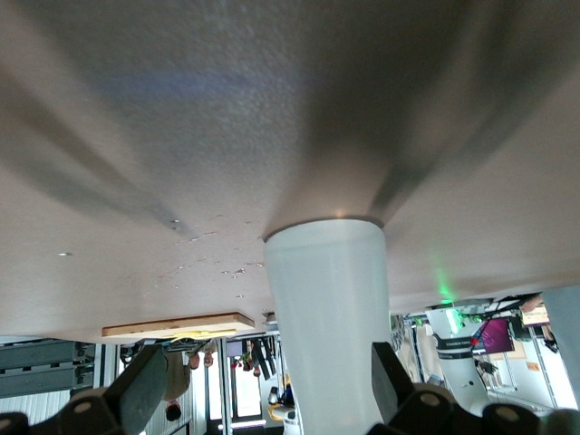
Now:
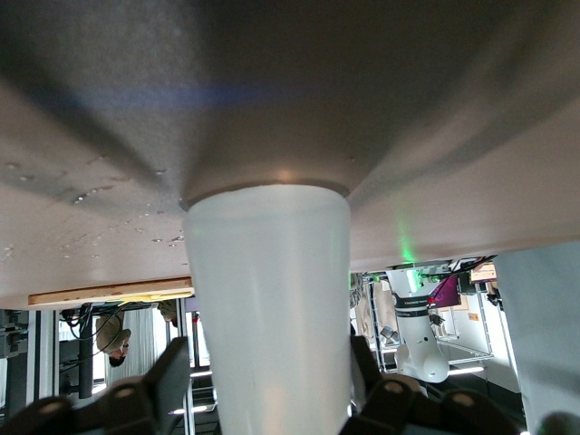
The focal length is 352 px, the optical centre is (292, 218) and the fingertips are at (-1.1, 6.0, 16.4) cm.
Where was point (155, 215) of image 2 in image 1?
[232, 250]
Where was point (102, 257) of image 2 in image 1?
[176, 289]
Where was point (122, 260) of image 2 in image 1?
[191, 292]
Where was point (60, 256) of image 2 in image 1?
[142, 288]
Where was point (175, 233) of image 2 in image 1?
[239, 266]
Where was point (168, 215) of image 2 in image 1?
[243, 249]
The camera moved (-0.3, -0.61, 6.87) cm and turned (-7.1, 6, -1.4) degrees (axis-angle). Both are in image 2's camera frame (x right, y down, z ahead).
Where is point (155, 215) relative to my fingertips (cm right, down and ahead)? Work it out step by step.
In image 1: (232, 250)
Lens distortion: small
Corrected for the turn = (232, 250) rotated by (7.1, -6, 1.4) degrees = (193, 205)
Parallax in x = 193 - 155 = 38 px
Pixels from centre = 193 - 292 = -99 px
Depth = (focal length × move right - pixels from centre × move ahead) / parallax = (352 × (-0.3) - (-99) × 6.87) / 38 = (-105.6 - (-680.13)) / 38 = 574.53 / 38 = 15.1 cm
Right of the camera = (x - centre x) × depth / focal length = (155 - 292) × 15.1 / 352 = -5.9 cm
Down from the camera = (y - centre y) × depth / focal length = (215 - 218) × 15.1 / 352 = -0.1 cm
From the fingertips = (right, down, depth) - fingertips = (-5.9, -0.1, 15.1) - (-1.1, 6.0, 16.4) = (-4.8, -6.1, -1.3) cm
Between the fingers? no
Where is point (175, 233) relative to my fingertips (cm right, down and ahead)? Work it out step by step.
In image 1: (239, 266)
Lens distortion: small
Corrected for the turn = (239, 266) rotated by (7.1, -6, 1.4) degrees = (201, 221)
Parallax in x = 201 - 175 = 26 px
Pixels from centre = 201 - 292 = -91 px
Depth = (focal length × move right - pixels from centre × move ahead) / parallax = (352 × (-0.3) - (-91) × 6.87) / 26 = (-105.6 - (-625.17)) / 26 = 519.57 / 26 = 20.0 cm
Right of the camera = (x - centre x) × depth / focal length = (175 - 292) × 20.0 / 352 = -6.6 cm
Down from the camera = (y - centre y) × depth / focal length = (233 - 218) × 20.0 / 352 = 0.9 cm
From the fingertips = (right, down, depth) - fingertips = (-6.6, 0.9, 20.0) - (-1.1, 6.0, 16.4) = (-5.5, -5.1, 3.6) cm
Between the fingers? no
